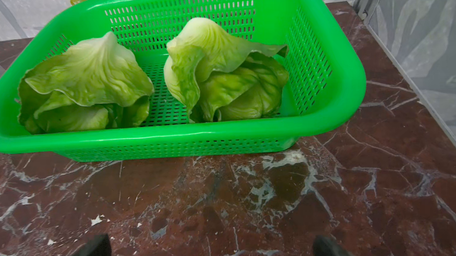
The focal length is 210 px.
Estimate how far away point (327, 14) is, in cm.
22.6
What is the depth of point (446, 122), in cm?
29.4
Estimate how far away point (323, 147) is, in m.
0.25
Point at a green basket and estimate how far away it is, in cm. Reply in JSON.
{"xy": [269, 9], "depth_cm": 31.5}
